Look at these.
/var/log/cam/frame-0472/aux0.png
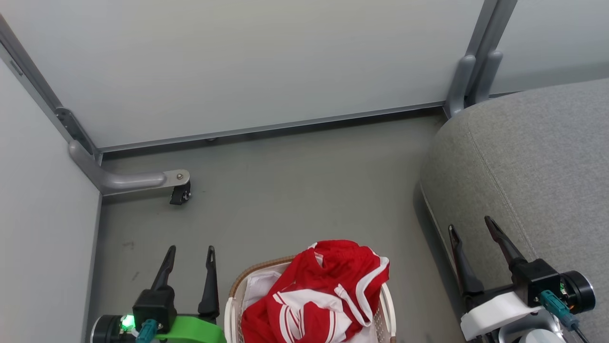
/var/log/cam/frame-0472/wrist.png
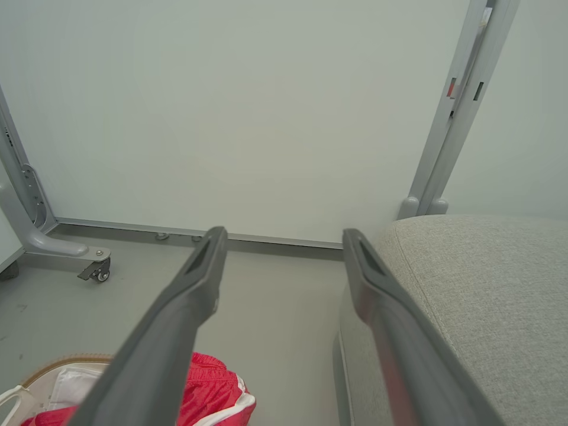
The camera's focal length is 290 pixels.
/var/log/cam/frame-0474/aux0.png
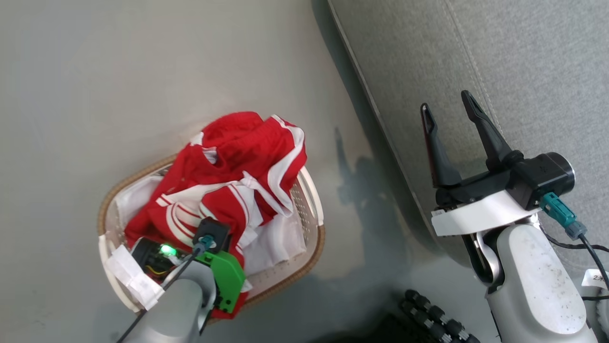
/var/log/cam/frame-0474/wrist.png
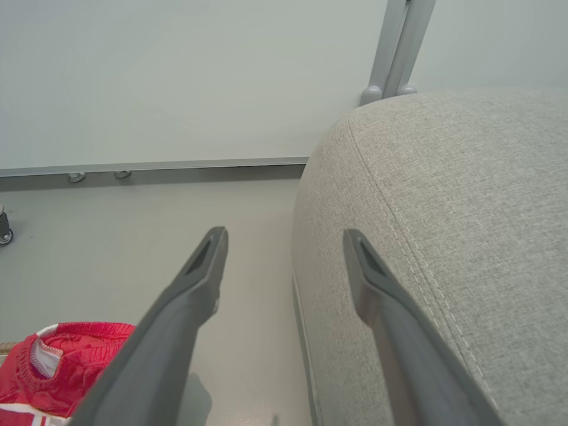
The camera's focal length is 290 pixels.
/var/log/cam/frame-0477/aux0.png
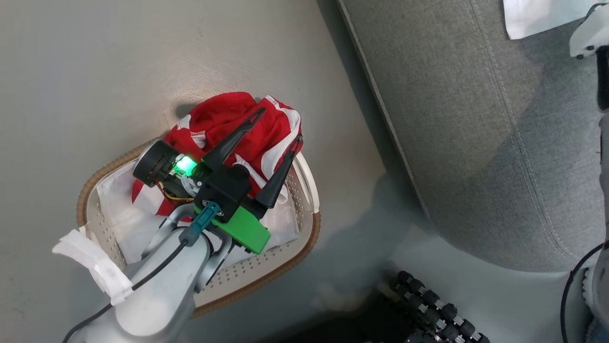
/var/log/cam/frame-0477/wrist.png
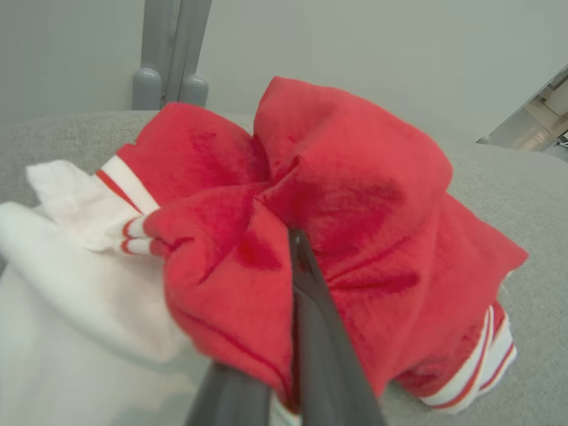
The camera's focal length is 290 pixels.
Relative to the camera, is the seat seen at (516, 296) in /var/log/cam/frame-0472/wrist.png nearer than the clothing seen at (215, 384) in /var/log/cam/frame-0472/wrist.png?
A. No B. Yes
B. Yes

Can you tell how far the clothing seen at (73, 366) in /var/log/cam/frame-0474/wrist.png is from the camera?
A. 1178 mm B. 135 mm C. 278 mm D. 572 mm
C. 278 mm

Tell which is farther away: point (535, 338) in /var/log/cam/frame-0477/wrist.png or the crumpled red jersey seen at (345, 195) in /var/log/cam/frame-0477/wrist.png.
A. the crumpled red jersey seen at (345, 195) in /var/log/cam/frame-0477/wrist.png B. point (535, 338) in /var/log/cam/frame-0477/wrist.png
B. point (535, 338) in /var/log/cam/frame-0477/wrist.png

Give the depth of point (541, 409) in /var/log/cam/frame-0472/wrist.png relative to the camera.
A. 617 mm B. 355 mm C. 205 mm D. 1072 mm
C. 205 mm

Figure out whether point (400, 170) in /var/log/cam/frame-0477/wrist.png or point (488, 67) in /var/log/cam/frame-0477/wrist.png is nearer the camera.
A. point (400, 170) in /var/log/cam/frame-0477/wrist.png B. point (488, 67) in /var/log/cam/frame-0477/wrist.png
A. point (400, 170) in /var/log/cam/frame-0477/wrist.png

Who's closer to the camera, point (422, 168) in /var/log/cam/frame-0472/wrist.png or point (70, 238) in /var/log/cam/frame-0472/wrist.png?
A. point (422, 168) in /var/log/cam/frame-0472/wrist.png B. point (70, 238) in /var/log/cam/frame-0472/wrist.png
A. point (422, 168) in /var/log/cam/frame-0472/wrist.png

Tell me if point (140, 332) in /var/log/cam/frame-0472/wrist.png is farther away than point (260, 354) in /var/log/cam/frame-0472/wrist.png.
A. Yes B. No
B. No

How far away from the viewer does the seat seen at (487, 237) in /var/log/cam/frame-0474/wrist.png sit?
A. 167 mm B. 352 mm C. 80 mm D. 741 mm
A. 167 mm

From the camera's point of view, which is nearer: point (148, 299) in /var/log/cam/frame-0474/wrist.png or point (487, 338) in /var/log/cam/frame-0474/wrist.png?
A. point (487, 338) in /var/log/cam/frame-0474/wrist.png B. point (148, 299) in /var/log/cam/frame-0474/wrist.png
A. point (487, 338) in /var/log/cam/frame-0474/wrist.png

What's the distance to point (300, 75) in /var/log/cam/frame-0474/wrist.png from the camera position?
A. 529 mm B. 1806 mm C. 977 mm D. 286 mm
A. 529 mm

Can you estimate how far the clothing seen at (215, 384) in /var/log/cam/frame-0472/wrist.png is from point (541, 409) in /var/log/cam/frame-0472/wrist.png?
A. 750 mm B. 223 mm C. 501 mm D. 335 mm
D. 335 mm

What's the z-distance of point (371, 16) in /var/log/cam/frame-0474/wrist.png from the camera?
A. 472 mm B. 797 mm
A. 472 mm

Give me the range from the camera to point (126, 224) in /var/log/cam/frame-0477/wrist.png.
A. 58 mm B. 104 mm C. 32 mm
B. 104 mm

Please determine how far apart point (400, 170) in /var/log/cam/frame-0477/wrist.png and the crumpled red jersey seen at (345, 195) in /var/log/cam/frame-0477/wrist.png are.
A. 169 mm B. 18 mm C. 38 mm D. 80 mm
B. 18 mm

